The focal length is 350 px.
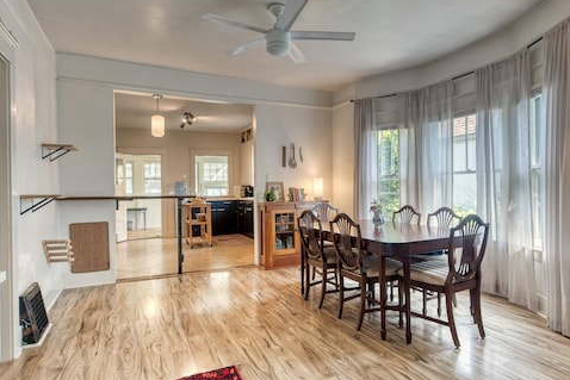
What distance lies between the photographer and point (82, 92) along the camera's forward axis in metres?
4.56

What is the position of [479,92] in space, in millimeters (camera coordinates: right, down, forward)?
(2209, -1106, 3798)

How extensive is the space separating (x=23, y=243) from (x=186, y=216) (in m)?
5.18

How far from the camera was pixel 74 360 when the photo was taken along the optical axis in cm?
262

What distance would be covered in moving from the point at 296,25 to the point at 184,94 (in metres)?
2.18

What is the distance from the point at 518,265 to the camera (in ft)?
11.2

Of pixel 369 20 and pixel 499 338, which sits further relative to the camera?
pixel 369 20

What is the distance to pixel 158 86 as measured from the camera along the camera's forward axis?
4894mm

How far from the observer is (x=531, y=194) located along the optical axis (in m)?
3.26

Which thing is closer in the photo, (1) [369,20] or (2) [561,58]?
(2) [561,58]

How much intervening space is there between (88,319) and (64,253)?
0.76 metres

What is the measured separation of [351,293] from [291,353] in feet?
4.91

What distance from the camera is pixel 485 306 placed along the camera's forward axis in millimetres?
3417

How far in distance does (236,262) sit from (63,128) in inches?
121

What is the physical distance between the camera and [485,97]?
3.73m

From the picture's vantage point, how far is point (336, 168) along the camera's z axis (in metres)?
5.99

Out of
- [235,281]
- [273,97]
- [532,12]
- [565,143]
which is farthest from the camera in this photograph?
[273,97]

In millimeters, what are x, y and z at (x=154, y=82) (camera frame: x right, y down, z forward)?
(-1782, -1475, 4873)

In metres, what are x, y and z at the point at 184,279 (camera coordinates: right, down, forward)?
(-1.37, 1.22, 4.82)

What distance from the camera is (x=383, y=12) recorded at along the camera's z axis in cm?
325

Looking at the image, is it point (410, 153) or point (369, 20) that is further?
point (410, 153)

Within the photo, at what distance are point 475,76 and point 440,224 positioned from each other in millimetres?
1758

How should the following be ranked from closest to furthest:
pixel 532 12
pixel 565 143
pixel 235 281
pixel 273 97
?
1. pixel 565 143
2. pixel 532 12
3. pixel 235 281
4. pixel 273 97
